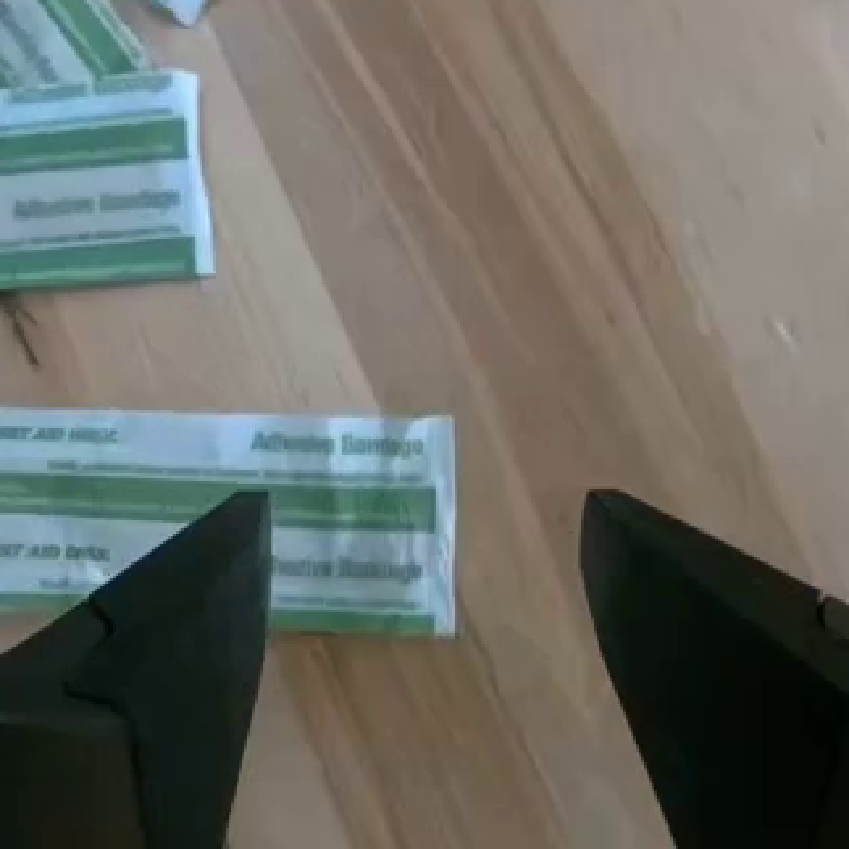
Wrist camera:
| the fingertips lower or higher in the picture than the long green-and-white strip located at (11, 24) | lower |
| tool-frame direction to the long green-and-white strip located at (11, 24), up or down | up |
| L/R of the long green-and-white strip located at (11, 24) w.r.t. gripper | left |
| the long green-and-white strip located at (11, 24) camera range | 14.8 cm |
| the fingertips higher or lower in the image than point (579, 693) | higher |
